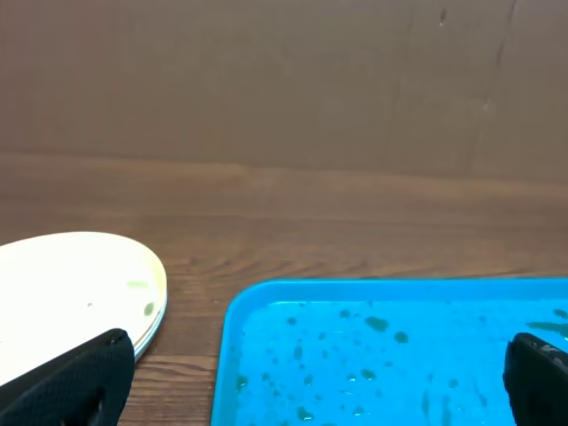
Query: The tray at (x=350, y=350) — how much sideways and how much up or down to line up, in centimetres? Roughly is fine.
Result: right 2, down 16
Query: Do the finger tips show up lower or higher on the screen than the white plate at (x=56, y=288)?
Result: lower
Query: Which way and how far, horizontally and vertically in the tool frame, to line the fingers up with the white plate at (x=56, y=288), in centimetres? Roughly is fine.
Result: left 22, down 13
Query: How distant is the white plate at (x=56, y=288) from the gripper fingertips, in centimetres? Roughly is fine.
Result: 32
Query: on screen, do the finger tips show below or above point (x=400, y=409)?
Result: above
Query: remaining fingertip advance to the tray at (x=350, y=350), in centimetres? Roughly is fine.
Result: 15
